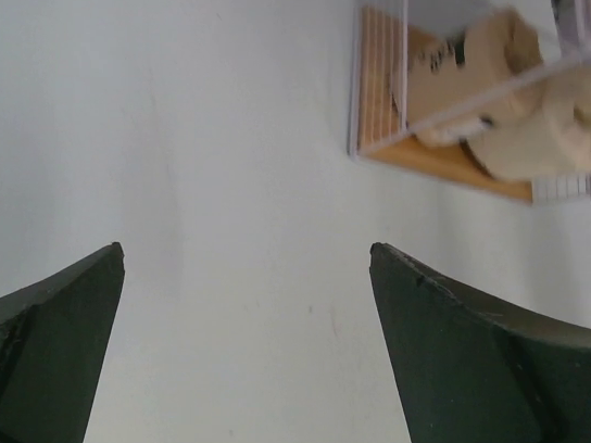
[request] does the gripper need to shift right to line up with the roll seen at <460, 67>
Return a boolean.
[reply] True
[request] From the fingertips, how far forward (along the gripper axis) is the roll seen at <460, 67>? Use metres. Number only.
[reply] 0.284
